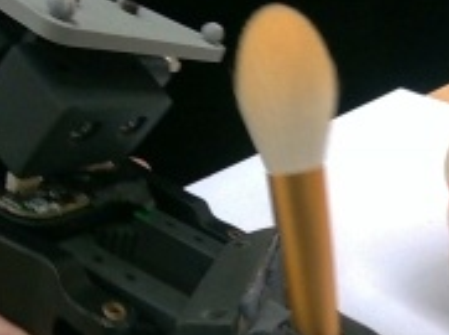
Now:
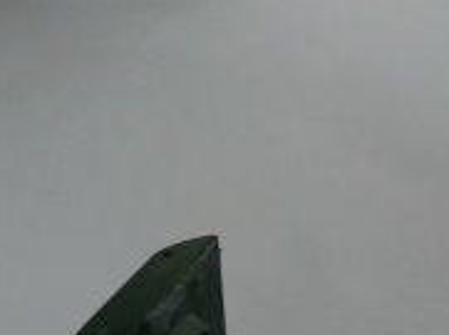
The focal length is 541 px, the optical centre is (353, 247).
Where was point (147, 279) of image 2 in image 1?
on the gripper
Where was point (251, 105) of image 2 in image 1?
out of view
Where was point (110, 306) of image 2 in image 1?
on the gripper
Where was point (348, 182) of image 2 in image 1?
out of view
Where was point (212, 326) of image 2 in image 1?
on the gripper
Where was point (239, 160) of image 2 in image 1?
out of view
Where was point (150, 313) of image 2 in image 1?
on the gripper
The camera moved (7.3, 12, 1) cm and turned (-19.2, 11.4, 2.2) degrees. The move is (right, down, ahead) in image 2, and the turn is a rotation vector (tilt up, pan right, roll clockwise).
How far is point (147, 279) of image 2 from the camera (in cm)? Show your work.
Same point in image 1: it moves with the camera, so can't triangulate
Depth by eye ≈ 8.4 cm
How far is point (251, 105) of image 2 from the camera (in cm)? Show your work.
Same point in image 1: out of view, so can't triangulate
Depth by eye ≈ 23.4 cm
